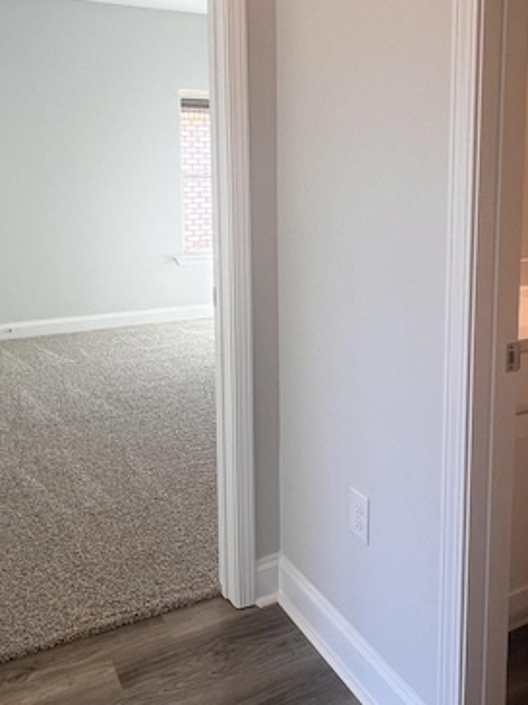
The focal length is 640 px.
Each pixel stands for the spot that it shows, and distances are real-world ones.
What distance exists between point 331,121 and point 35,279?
14.1ft

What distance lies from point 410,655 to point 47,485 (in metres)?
1.82

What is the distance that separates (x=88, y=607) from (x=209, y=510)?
656mm

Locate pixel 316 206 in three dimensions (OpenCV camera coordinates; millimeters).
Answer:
(144, -420, 1741)

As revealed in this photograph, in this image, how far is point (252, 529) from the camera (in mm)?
2137

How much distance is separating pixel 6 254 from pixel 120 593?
12.3 ft

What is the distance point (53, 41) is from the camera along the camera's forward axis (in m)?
4.89

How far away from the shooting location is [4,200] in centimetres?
508

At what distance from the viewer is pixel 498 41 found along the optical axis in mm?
1133

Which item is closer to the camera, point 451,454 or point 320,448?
point 451,454

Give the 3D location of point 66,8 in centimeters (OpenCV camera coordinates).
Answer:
(-160, -281, 488)

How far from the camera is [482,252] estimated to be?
1231 mm

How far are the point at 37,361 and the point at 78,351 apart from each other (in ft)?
1.15

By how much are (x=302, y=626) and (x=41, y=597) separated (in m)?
0.84

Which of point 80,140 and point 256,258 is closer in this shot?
point 256,258

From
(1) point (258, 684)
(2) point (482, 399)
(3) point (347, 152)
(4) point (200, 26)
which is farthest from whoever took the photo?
(4) point (200, 26)

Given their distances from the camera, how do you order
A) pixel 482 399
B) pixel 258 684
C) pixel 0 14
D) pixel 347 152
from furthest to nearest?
1. pixel 0 14
2. pixel 258 684
3. pixel 347 152
4. pixel 482 399

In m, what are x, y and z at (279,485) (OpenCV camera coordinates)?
(0.05, 0.40, 2.16)

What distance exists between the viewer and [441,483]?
4.67 ft

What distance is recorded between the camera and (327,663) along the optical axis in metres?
1.95

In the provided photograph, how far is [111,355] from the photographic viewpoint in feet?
16.1

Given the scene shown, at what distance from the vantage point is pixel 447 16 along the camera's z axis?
3.90ft

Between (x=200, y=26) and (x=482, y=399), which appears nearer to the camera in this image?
(x=482, y=399)
